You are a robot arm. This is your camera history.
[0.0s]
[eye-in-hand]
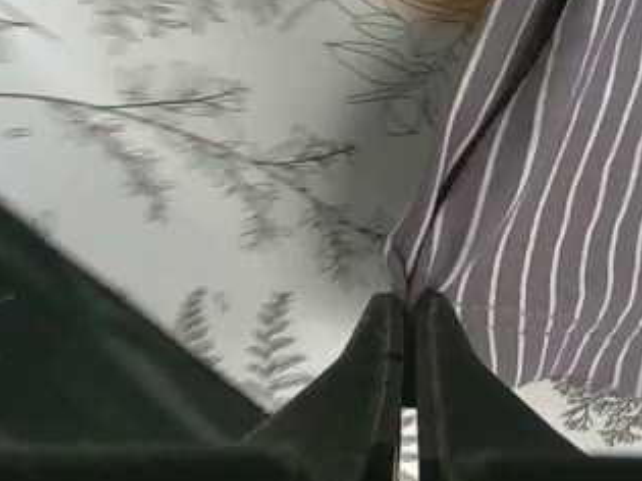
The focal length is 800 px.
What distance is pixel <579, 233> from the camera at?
~6.8 inches.

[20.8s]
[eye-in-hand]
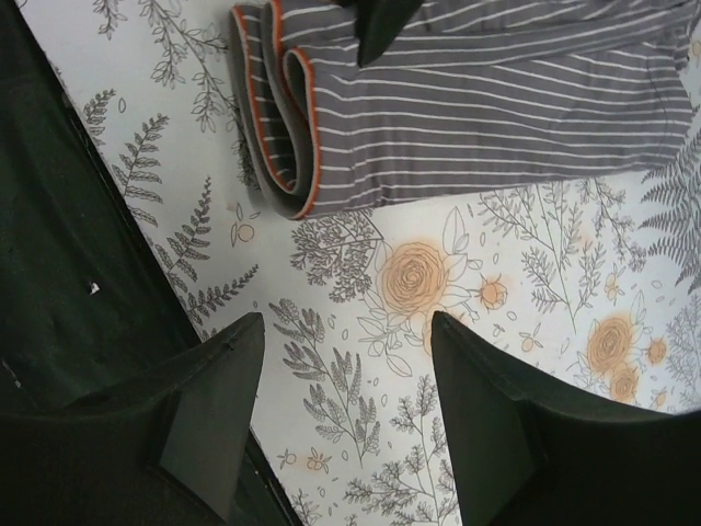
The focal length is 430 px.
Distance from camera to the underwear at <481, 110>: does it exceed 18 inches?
No.

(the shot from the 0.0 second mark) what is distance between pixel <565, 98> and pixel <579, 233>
~1.2 inches.

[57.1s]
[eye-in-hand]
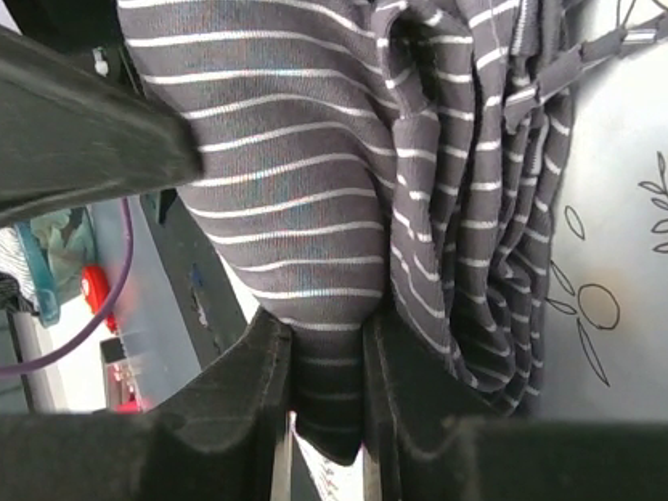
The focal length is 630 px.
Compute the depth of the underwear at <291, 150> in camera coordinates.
~4.2 inches.

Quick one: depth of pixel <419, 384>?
~3.5 inches.

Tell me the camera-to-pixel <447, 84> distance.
~4.1 inches.

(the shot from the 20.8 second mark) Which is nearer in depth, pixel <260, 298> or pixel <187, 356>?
Pixel <187, 356>.

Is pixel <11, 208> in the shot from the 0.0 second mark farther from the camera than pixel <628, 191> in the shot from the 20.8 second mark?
No.

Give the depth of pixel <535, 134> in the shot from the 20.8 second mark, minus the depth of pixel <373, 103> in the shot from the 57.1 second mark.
4.5 inches.

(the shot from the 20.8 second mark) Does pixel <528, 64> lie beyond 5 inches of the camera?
Yes.

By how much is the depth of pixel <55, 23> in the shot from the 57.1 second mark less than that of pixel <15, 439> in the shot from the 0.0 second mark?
2.0 inches.

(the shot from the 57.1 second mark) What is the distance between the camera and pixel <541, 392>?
~4.9 inches.

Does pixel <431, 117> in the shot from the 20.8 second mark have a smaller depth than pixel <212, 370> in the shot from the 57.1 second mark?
No.

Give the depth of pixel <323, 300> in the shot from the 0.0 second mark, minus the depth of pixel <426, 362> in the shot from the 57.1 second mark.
3.7 inches.

